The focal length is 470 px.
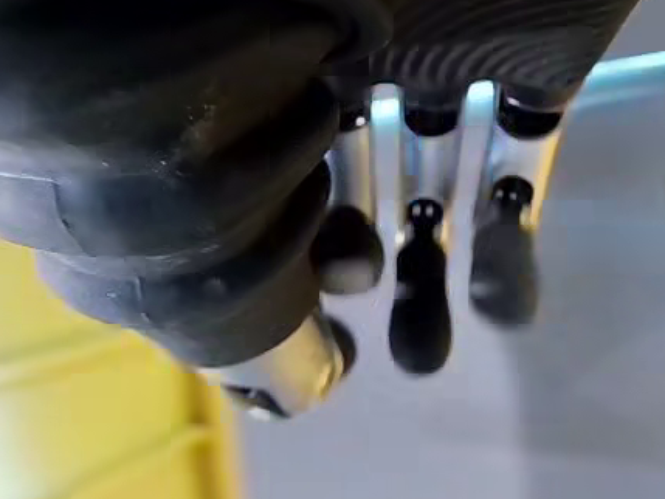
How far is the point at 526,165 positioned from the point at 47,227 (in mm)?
119

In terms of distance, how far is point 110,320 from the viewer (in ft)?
0.27

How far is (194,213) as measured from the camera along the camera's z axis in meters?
0.07

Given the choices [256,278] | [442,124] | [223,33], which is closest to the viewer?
[223,33]

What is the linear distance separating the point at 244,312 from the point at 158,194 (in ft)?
0.09

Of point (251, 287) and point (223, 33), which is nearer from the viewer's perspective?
point (223, 33)

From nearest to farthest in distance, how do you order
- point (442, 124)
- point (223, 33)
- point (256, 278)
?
point (223, 33), point (256, 278), point (442, 124)

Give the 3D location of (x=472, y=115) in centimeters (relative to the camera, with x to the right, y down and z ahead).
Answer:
(4.1, -3.9, 13.6)

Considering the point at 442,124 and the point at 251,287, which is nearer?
the point at 251,287

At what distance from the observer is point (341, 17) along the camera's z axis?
66mm

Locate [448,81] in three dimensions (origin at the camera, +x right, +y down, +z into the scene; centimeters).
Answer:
(2.6, -3.7, 10.3)

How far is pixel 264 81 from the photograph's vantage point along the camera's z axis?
62 mm

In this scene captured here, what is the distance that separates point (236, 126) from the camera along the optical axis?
65mm

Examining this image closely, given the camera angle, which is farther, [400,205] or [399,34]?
[400,205]

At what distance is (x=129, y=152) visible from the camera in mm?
59

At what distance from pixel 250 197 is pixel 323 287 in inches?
1.82

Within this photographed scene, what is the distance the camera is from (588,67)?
110mm

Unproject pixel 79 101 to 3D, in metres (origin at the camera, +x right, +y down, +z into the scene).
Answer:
(-0.026, -0.015, 0.050)

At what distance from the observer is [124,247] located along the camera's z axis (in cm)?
7.0

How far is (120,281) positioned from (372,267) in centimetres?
6.3

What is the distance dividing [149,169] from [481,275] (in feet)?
0.32

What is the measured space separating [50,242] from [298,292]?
4.2 cm

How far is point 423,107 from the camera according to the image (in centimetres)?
12.0
